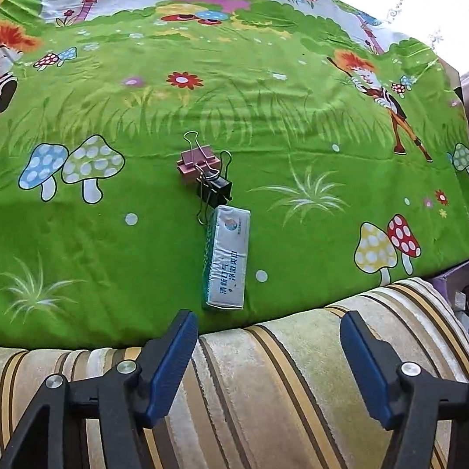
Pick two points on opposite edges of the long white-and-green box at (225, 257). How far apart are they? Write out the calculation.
True size ≈ 7.1 cm
Edge pixels: (222, 309), (230, 206)
Size in the image = √((230 - 222)² + (309 - 206)²) = 103 px
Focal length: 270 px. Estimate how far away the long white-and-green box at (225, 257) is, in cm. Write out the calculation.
Distance from the camera = focal length · true size / size in the image = 270 · 7.1 / 103 = 18.6 cm
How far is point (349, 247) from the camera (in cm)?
25.8
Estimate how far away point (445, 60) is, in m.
0.651
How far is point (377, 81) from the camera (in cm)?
41.5
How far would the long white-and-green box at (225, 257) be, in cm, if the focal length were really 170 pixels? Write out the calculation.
Distance from the camera = focal length · true size / size in the image = 170 · 7.1 / 103 = 11.7 cm
